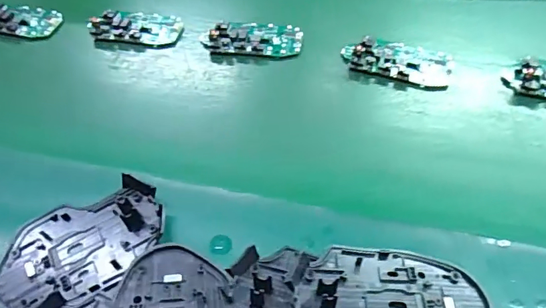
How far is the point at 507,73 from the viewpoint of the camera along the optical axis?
1.299ft

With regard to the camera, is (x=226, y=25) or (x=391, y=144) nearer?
(x=391, y=144)

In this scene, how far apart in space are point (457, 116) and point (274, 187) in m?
0.163

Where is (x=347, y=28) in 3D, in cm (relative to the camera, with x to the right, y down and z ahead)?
(7.3, -12.3, 44.4)

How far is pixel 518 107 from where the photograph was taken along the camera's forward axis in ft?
1.233

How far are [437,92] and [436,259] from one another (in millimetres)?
160

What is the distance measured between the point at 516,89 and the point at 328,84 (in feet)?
0.524

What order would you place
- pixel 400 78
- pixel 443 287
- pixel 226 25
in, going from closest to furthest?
pixel 443 287
pixel 400 78
pixel 226 25

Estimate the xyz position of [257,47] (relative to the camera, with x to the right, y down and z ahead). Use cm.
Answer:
(-1.5, -10.1, 42.9)

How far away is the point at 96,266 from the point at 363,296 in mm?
174

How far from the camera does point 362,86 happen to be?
16.04 inches

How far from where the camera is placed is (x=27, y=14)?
48.0 cm

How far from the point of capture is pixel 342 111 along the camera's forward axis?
0.397 m

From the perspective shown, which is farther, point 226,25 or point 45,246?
point 226,25

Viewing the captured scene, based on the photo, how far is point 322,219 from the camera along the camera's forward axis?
0.329 m

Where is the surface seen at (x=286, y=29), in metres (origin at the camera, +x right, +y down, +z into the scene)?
(0.013, -0.122, 0.443)

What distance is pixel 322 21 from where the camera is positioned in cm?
45.3

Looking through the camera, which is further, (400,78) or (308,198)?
(400,78)

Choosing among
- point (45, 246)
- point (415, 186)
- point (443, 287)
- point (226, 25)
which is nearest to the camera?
point (443, 287)

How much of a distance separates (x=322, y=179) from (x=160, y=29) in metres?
0.234

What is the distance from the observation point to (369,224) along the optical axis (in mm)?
322

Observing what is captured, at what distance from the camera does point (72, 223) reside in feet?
1.054

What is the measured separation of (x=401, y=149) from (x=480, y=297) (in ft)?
0.444
